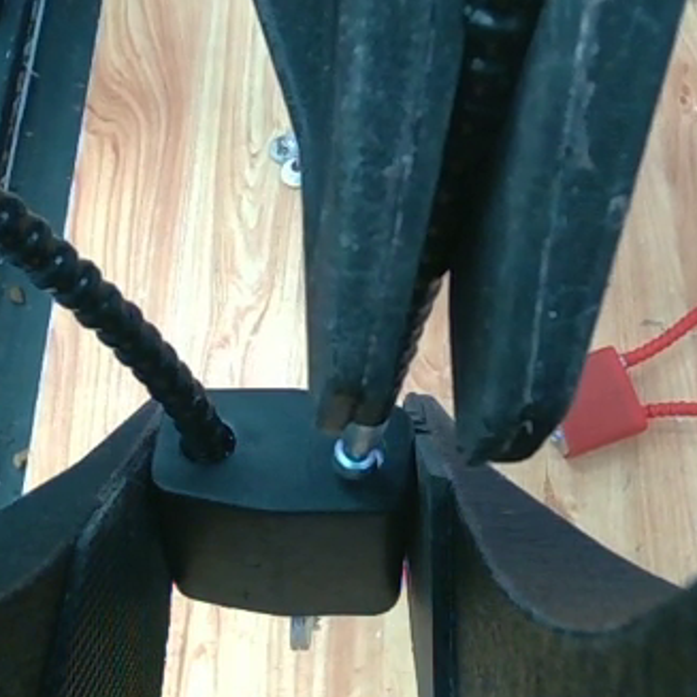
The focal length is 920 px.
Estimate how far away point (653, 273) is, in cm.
37.1
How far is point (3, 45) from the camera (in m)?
0.438
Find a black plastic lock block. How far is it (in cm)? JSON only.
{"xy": [284, 531], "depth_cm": 11.6}
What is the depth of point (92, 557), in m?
0.086
